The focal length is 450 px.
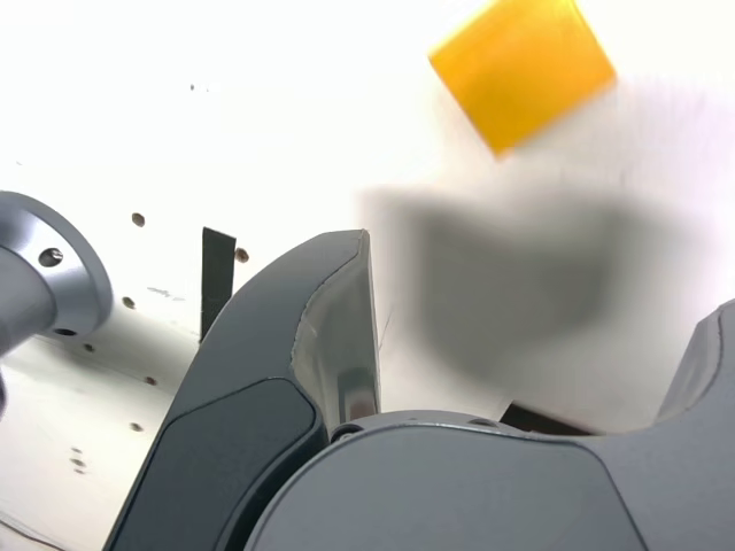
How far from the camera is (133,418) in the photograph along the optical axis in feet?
1.18

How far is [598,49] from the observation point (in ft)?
0.51

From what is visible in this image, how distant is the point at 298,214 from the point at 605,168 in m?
0.14

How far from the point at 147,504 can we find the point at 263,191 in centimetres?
18.0

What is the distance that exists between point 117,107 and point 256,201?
8.2 centimetres

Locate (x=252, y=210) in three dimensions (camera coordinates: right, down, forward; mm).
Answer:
(-57, -34, 230)

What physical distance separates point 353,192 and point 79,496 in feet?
1.54

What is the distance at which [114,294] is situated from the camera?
0.29 metres

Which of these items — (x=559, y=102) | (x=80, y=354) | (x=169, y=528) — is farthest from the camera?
(x=80, y=354)

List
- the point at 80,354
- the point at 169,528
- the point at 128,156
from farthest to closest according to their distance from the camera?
the point at 80,354 > the point at 128,156 > the point at 169,528

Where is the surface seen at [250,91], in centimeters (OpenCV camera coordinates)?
(-5.0, -8.2, 19.9)

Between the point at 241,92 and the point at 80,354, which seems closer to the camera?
the point at 241,92

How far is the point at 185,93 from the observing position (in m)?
0.21

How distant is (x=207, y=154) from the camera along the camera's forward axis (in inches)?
8.68

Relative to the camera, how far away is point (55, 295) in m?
0.27

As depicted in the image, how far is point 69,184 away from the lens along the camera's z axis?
0.25 m

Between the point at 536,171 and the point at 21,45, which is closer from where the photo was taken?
the point at 536,171

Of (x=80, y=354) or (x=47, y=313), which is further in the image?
(x=80, y=354)

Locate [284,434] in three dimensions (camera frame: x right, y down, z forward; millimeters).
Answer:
(-12, 23, 66)

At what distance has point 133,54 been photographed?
0.670 ft

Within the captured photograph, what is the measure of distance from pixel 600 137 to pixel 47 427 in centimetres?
48.5

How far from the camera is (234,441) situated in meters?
0.07

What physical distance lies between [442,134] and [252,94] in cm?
8.7
